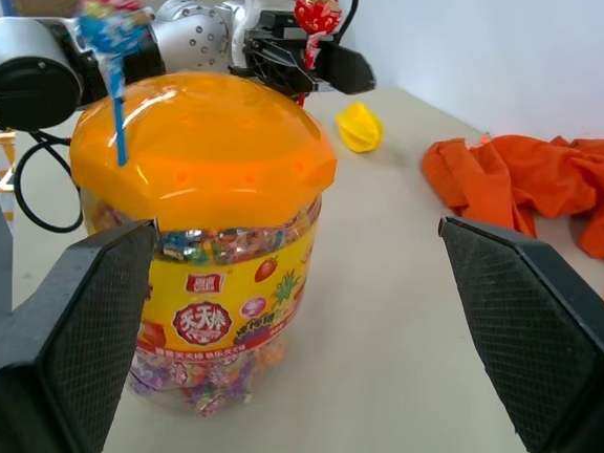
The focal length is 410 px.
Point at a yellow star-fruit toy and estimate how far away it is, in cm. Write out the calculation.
Position in the image: (359, 128)
Edges: (341, 138), (379, 119)
Size in pixels = √((379 - 341)² + (138 - 119)²) = 42 px
True size ≈ 6.6 cm
Depth = focal length · true size / size in pixels = 410 · 6.6 / 42 = 64.4 cm
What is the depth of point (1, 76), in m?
0.262
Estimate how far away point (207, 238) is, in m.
0.186
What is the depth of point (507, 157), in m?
0.577
